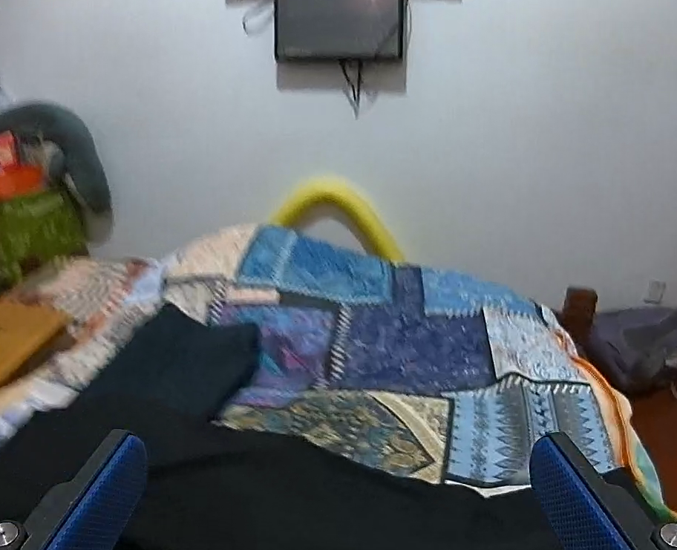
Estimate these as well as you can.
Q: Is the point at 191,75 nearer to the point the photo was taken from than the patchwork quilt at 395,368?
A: No.
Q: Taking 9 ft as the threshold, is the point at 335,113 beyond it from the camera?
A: No.
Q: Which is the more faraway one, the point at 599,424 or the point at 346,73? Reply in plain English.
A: The more distant is the point at 346,73.
